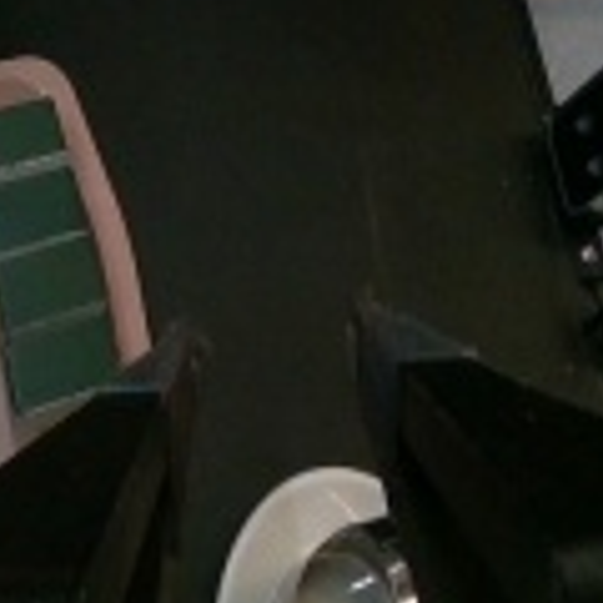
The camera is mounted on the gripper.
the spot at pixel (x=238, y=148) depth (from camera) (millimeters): 425
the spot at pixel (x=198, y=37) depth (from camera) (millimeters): 438
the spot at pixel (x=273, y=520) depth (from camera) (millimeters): 356
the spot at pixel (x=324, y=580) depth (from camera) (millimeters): 307
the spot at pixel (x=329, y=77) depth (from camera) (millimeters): 458
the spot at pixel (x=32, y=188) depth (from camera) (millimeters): 342
